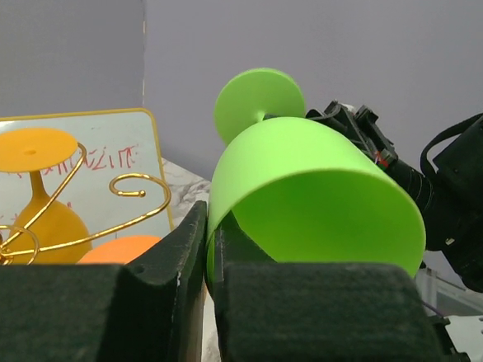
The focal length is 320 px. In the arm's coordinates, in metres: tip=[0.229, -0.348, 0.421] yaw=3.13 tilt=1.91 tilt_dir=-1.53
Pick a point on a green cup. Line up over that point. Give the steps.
Green cup: pixel (302, 192)
Where the gripper would land: (213, 209)
Gap right in the picture ~ 0.050 m
Gap up in the picture ~ 0.030 m
Picture right, in the arm's axes = (cos(yaw), sin(yaw)) = (cos(3.13), sin(3.13)) = (-1.000, 0.012)
Picture up, in the arm's axes = (-sin(yaw), cos(yaw)) = (-0.012, -1.000)
Move = gap right * picture right + gap up * picture up = 0.050 * (-1.000, 0.012) + 0.030 * (-0.012, -1.000) = (-0.050, -0.029) m
New position = tip + move = (0.229, -0.348) + (-0.050, -0.029) = (0.179, -0.377) m
Distance to move = sqrt((-0.050)**2 + (-0.029)**2) = 0.058 m
Already lined up (within 0.02 m)? 0.058 >= 0.02, so no
